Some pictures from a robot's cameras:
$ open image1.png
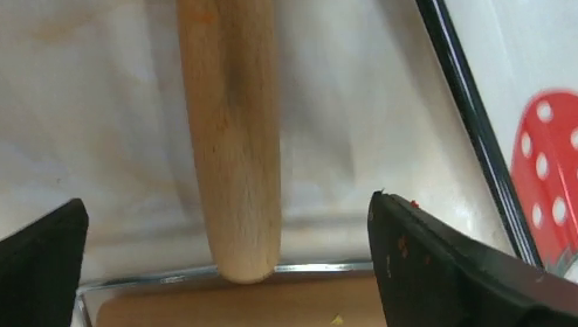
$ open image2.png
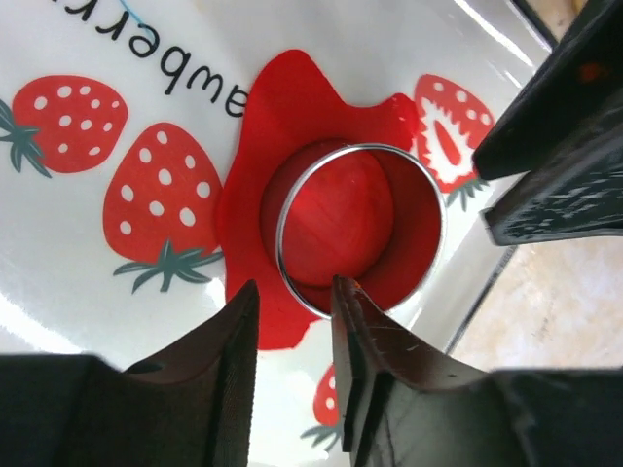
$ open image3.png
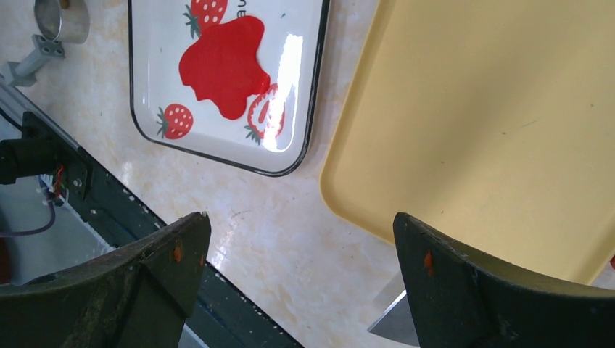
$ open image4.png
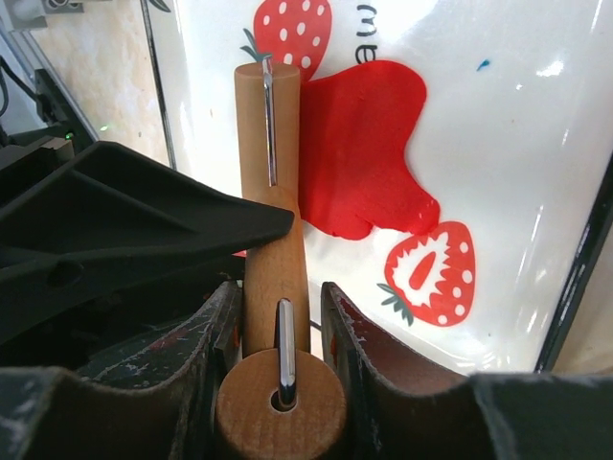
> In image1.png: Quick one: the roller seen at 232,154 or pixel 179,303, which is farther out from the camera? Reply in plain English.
Depth comparison of pixel 179,303 and the roller seen at 232,154: the farther is pixel 179,303.
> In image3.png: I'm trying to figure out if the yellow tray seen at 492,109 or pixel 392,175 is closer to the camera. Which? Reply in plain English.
Looking at the yellow tray seen at 492,109 and pixel 392,175, the camera sits closer to the yellow tray seen at 492,109.
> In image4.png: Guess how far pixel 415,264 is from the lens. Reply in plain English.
From where the picture was taken, pixel 415,264 is about 20.3cm away.
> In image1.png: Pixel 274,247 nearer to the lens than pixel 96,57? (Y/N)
N
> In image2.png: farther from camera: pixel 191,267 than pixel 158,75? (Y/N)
Y
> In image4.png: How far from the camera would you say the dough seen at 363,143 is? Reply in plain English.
The dough seen at 363,143 is at a depth of 19.3cm.
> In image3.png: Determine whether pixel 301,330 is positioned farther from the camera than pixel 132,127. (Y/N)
N
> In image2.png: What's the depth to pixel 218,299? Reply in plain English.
The camera's distance to pixel 218,299 comes out to 17.7cm.
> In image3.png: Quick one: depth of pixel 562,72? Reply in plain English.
The range from the camera to pixel 562,72 is 21.5cm.
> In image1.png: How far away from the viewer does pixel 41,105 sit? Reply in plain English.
Pixel 41,105 appears at a camera distance of 13.9cm.
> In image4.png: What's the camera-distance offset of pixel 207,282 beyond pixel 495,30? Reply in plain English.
Depth-wise, pixel 207,282 exceeds pixel 495,30 by 2.6cm.
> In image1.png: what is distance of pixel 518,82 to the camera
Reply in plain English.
The depth of pixel 518,82 is 15.2cm.
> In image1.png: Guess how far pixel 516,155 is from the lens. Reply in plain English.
From the lens, pixel 516,155 is about 16.6cm away.
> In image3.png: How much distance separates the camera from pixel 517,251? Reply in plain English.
Pixel 517,251 has a depth from the camera of 24.9cm.
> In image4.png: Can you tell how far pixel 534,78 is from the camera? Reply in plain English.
The depth at pixel 534,78 is 13.9cm.
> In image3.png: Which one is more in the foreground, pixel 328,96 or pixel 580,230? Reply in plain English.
From the camera's viewpoint, the closer of pixel 328,96 and pixel 580,230 is pixel 580,230.
